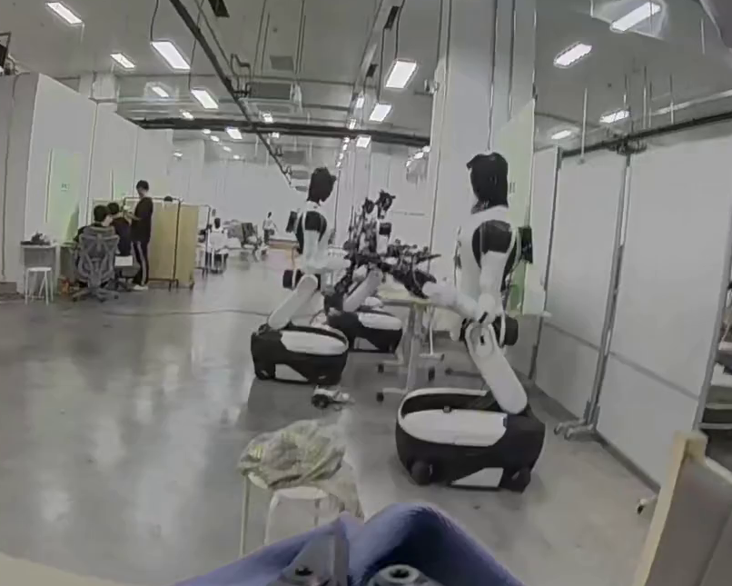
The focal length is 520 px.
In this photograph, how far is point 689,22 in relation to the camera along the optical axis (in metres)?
6.354

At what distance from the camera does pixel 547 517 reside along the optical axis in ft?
6.877

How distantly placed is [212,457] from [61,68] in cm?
786.9

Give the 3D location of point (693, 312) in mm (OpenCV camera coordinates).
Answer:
(1610, 74, 2224)

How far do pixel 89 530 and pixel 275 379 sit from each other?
219.9cm

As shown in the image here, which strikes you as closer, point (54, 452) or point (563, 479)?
point (54, 452)

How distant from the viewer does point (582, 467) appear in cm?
265.2

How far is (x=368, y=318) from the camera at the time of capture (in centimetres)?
496.0

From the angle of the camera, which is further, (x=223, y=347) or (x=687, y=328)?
(x=223, y=347)

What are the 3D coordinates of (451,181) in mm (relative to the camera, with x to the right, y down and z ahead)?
(983, -1284, 5808)

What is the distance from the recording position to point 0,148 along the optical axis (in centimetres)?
582.8

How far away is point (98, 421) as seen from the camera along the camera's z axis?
268.4 centimetres

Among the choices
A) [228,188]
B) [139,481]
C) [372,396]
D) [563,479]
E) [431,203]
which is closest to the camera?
[139,481]

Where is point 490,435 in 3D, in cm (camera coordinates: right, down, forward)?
(57.3, 64.4, 225.5)

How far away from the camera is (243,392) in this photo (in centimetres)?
348.4

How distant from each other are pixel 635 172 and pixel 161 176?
22.446ft

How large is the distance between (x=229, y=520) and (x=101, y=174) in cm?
711.0

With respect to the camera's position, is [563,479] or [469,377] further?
[469,377]

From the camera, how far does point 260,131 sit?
7.736 m

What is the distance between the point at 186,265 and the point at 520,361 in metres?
5.173

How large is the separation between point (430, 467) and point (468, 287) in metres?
0.850

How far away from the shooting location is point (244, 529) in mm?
1805

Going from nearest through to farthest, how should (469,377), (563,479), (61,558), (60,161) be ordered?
(61,558)
(563,479)
(469,377)
(60,161)
